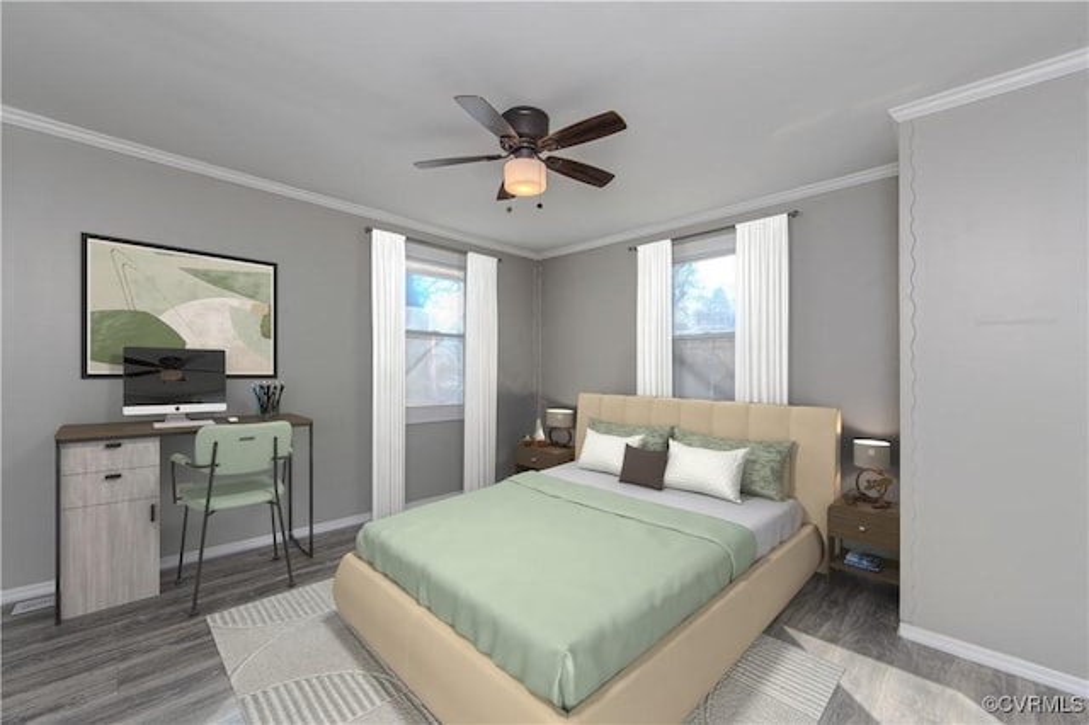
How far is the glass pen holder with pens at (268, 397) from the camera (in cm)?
332.0
